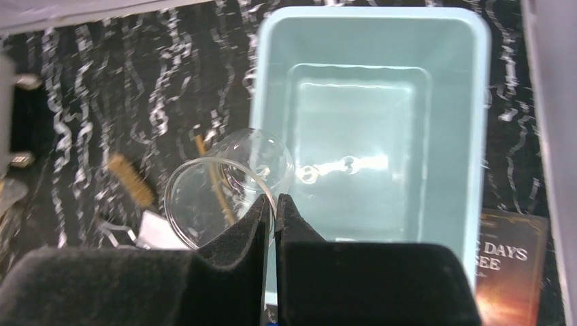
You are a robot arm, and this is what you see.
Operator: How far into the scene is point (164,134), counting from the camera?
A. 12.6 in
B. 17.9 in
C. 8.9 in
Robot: B.
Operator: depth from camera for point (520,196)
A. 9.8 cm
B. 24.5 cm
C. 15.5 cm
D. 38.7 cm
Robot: D.
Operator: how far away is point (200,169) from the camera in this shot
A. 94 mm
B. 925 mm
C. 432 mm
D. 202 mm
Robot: D.
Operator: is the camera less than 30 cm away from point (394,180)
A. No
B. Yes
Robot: A.
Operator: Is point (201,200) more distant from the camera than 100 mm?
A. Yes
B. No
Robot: A.
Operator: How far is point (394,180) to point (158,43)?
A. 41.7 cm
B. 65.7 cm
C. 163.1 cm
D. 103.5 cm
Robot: A.
